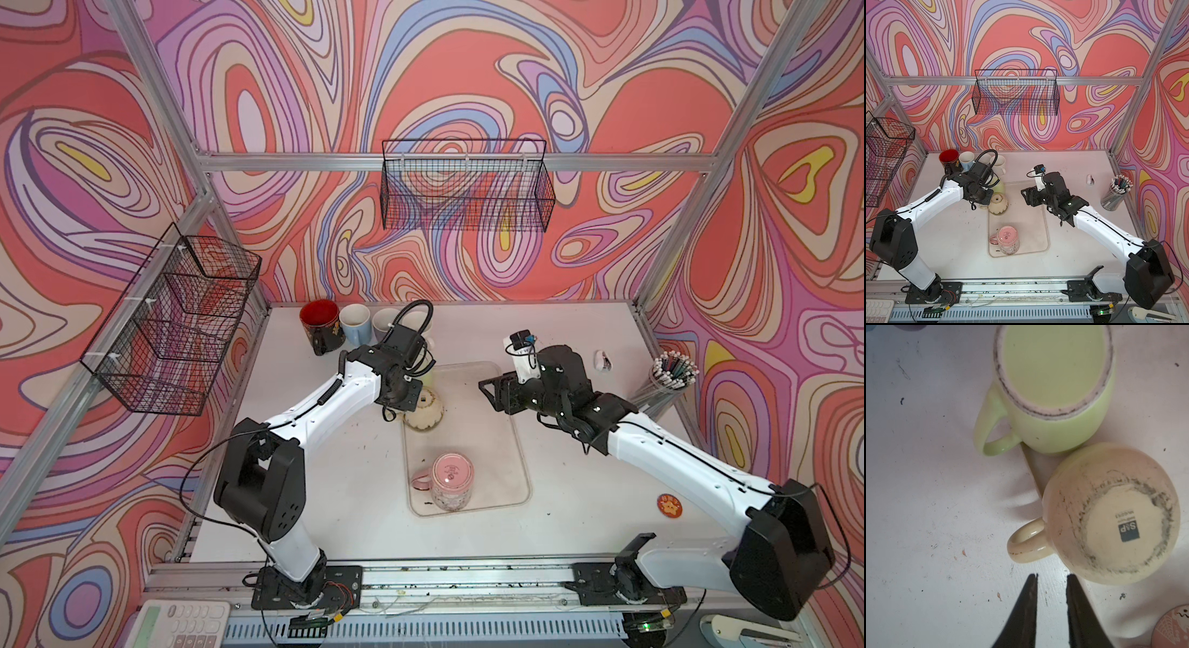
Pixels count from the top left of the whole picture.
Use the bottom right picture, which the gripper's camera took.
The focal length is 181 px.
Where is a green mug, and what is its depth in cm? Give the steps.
Position in the image: (1055, 380)
Edges: (988, 390), (1112, 390)
Apparent size = 1112 − 988 = 124 px
Real size ≈ 6.4 cm
Depth = focal length × real size / apparent size = 181 × 6.4 / 124 = 9.3 cm
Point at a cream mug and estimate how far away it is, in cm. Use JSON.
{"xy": [1113, 515], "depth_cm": 10.6}
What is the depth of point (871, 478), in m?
0.207
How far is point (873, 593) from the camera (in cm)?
22.3
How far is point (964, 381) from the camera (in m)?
0.192
